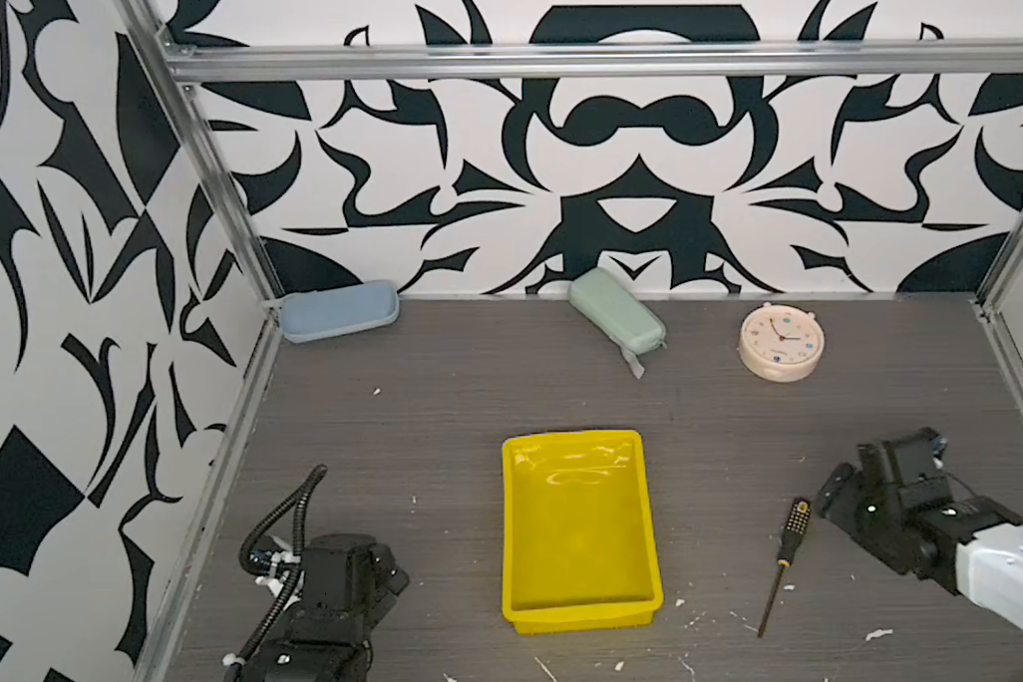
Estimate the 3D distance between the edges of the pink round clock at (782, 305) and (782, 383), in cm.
13.4
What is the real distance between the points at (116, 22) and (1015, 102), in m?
1.145
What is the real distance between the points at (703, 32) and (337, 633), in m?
0.799
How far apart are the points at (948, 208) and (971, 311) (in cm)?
19.3
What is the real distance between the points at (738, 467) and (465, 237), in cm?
55.4
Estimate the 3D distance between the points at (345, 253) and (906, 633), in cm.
97.3
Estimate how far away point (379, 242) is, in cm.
119.7
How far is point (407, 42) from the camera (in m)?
0.948
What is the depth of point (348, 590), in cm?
65.0
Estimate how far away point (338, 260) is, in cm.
122.4
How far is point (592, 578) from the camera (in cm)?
91.3
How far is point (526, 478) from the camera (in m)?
1.026
